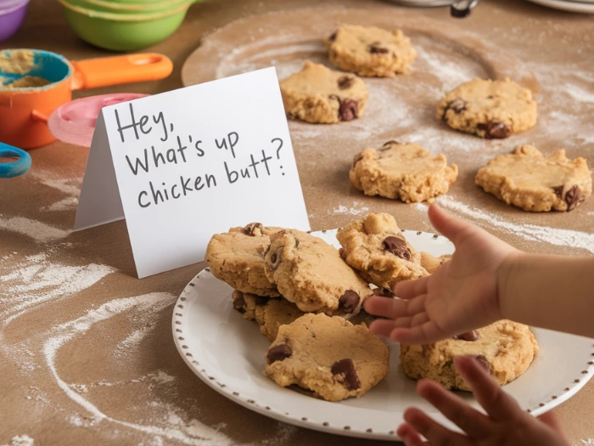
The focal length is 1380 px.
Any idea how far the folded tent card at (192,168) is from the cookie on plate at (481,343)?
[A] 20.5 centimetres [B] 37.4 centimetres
A
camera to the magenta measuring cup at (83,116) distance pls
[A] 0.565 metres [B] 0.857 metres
B
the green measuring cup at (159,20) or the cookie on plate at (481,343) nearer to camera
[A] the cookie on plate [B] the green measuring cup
A
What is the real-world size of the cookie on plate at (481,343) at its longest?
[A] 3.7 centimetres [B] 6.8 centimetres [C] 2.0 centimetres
B
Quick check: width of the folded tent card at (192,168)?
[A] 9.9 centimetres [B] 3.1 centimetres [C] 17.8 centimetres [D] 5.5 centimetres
A
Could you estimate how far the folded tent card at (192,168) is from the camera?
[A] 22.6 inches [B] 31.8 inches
B
